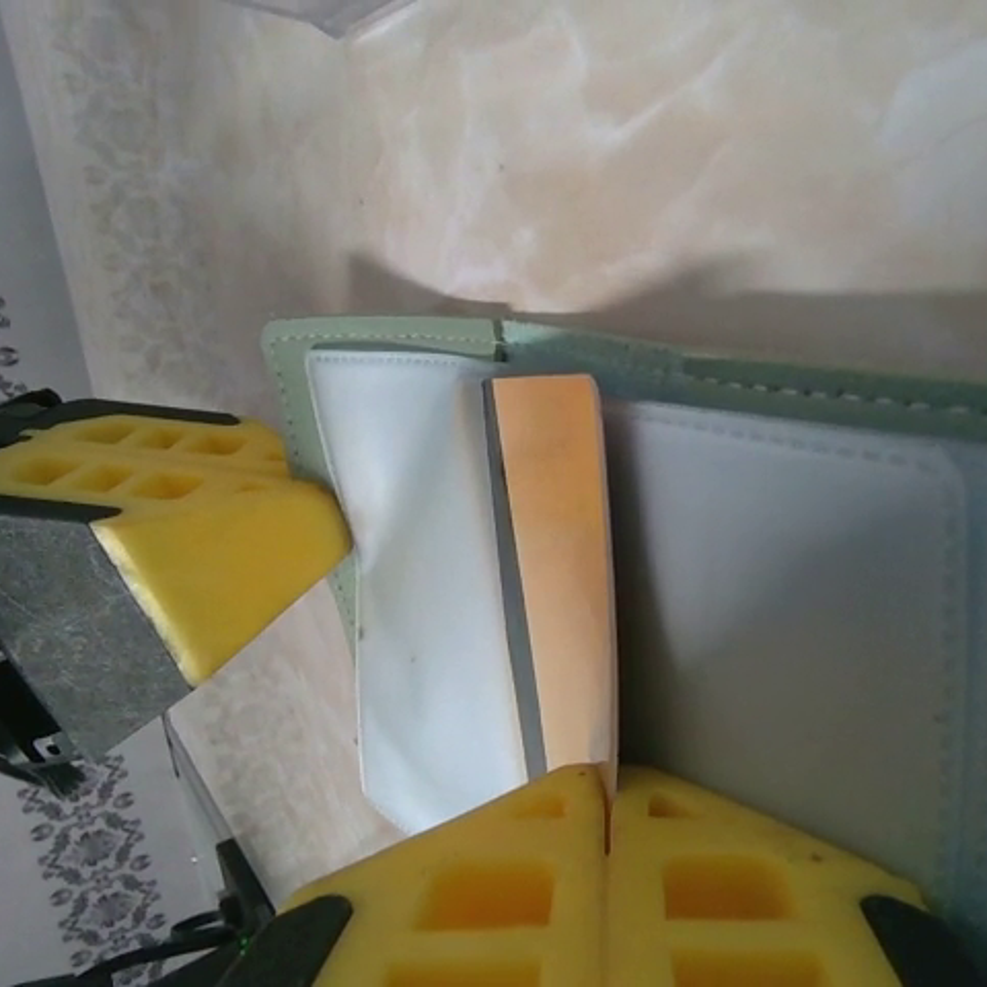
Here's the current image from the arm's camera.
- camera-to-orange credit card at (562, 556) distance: 101 mm
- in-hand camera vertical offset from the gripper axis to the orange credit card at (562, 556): 23 mm up
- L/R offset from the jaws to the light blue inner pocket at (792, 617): 17 mm right
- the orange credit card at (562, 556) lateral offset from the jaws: 6 mm left
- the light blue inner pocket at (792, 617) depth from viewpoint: 77 mm
